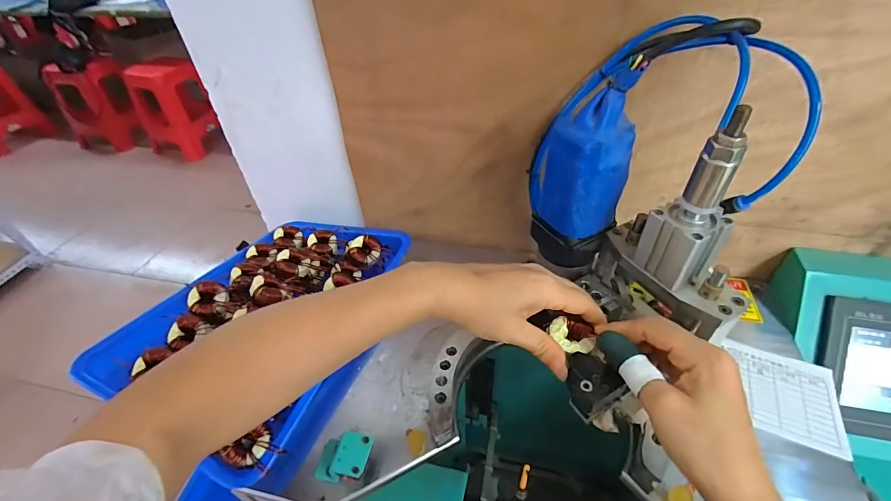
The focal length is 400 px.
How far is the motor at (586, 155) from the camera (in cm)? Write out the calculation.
Endpoints: (624, 66), (566, 268)
Real size ≈ 18.9 cm
Apparent size = √((624 − 566)² + (268 − 66)²) = 210 px
Distance = focal length × real size ÷ apparent size = 400 × 18.9 ÷ 210 = 36.0 cm
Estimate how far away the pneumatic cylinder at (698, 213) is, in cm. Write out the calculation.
Endpoints: (745, 104), (665, 287)
Real size ≈ 14.8 cm
Apparent size = √((745 − 665)² + (287 − 104)²) = 200 px
Distance = focal length × real size ÷ apparent size = 400 × 14.8 ÷ 200 = 29.6 cm
